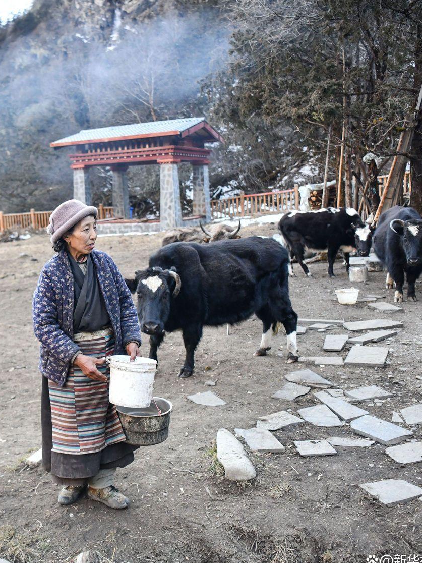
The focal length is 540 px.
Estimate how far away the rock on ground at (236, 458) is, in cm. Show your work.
Endpoints: (221, 429), (243, 481)
Real size: about 39.4 cm
Size in the image = sqrt((243 - 221)^2 + (481 - 429)^2) = 56 px
Depth = focal length * real size / size in the image = 540 * 39.4 / 56 = 379.9 cm
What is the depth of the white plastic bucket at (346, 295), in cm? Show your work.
Endpoints: (334, 293), (358, 293)
Real size: about 37.9 cm
Size in the image = 358 - 334 = 24 px
Depth = focal length * real size / size in the image = 540 * 37.9 / 24 = 852.8 cm
